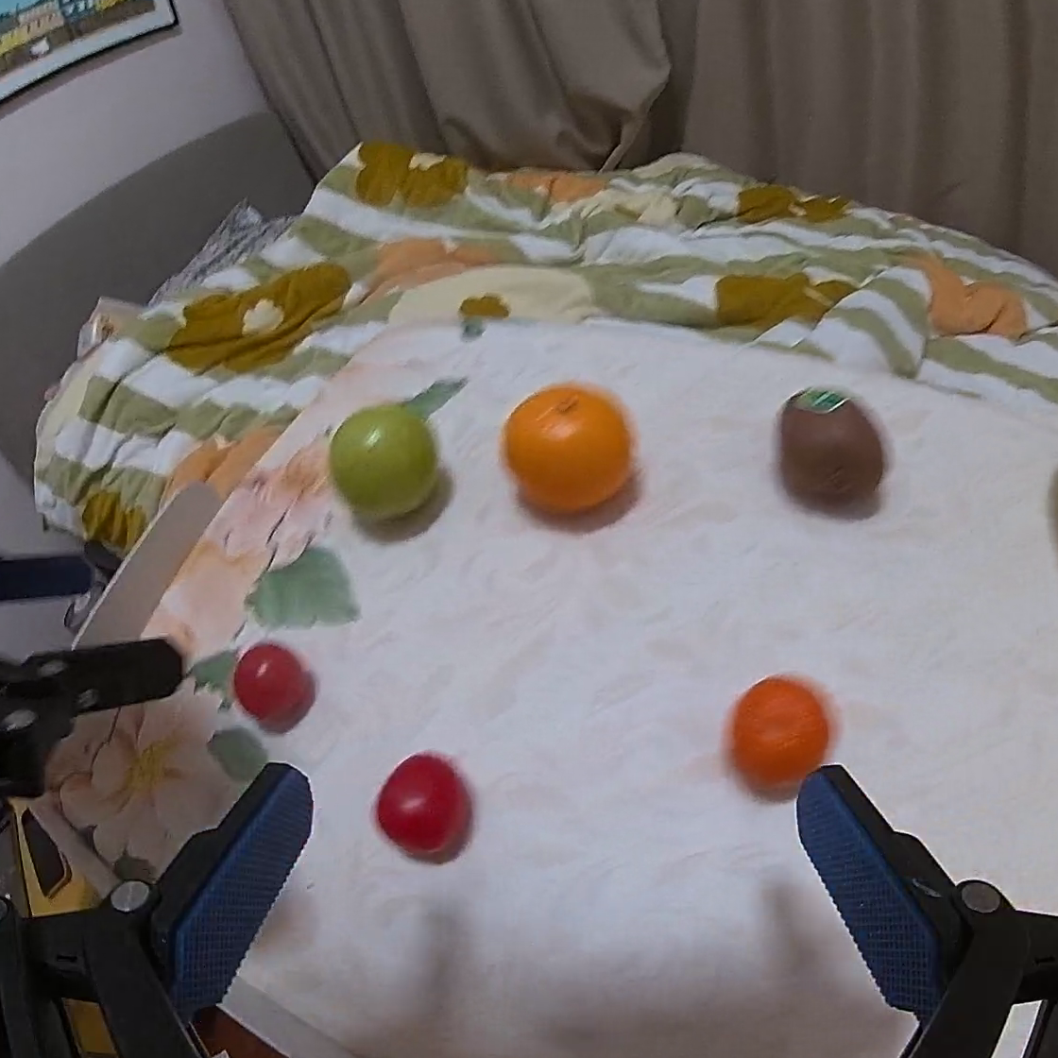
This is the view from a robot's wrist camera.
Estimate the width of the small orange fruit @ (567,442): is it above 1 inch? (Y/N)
Y

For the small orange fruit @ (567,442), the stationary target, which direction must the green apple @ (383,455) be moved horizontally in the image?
right

